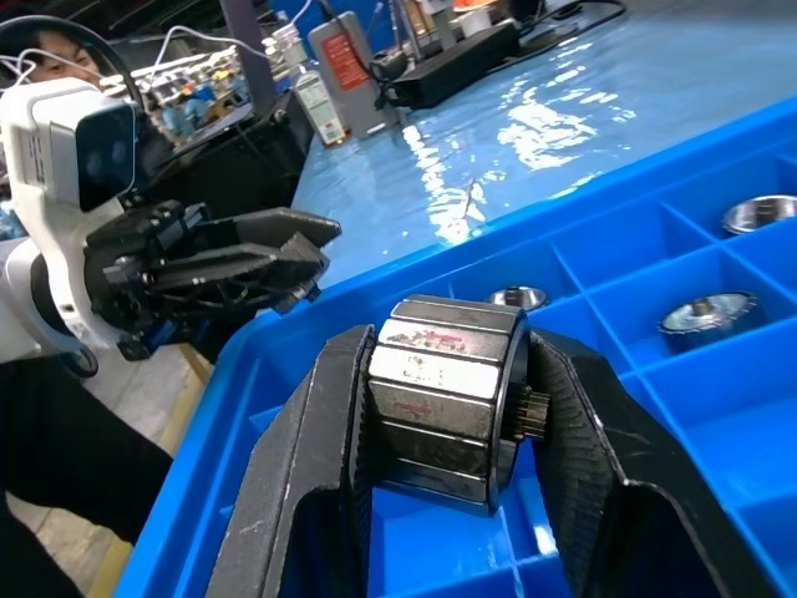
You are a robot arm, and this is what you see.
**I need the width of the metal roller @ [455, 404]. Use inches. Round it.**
1 inch.

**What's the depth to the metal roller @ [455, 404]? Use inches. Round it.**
3 inches.

